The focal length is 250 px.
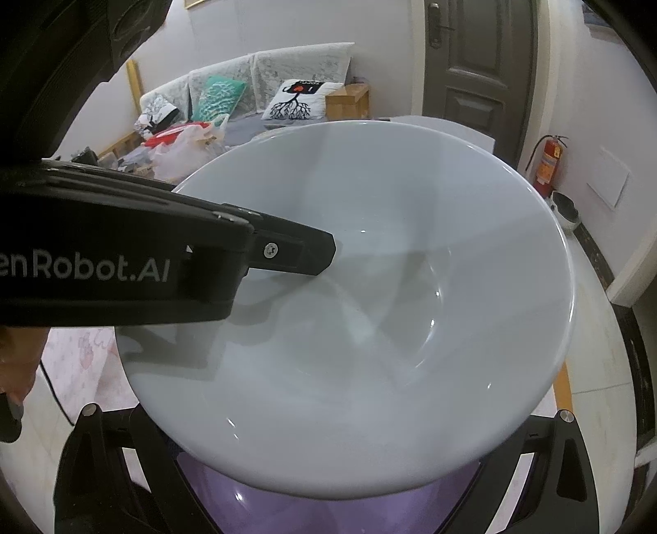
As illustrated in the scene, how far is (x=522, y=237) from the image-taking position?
0.226 ft

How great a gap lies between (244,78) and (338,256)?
70.04 inches

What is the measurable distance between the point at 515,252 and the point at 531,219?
0.045 ft

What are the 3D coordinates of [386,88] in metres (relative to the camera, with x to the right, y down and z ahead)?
(0.375, -1.222, 1.248)

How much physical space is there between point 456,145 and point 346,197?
53 mm

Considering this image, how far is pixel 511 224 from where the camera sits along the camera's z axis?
73 millimetres

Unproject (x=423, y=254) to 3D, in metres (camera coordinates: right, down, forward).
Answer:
(0.042, -0.011, 0.106)

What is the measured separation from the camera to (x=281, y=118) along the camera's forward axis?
1.162 meters

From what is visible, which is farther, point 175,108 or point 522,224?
point 175,108

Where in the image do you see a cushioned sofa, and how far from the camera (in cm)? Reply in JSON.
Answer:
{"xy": [254, 86], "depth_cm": 123.7}

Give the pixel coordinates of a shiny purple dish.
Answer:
[328, 513]

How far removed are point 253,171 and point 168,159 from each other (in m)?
0.464

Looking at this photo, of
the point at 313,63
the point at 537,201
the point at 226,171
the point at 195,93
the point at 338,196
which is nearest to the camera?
the point at 537,201

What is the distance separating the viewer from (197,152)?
41.1 cm

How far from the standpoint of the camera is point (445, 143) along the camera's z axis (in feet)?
0.264

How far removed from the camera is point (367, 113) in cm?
131.3

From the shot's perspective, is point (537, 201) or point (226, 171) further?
point (226, 171)

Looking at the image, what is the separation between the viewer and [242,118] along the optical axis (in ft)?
4.387

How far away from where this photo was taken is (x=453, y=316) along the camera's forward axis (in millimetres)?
90
